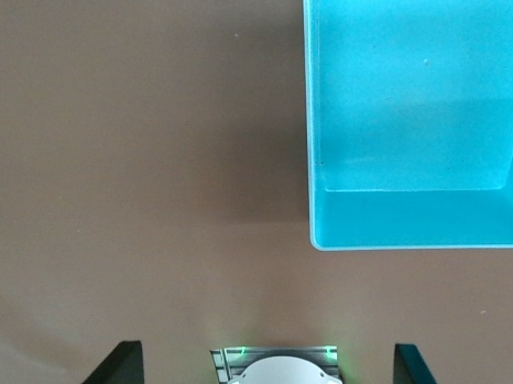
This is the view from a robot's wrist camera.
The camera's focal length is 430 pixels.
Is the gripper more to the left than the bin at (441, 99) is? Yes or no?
yes
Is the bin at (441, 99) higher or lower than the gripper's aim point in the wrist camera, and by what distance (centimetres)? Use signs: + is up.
13.2
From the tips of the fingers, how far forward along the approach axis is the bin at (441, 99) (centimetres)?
30.0
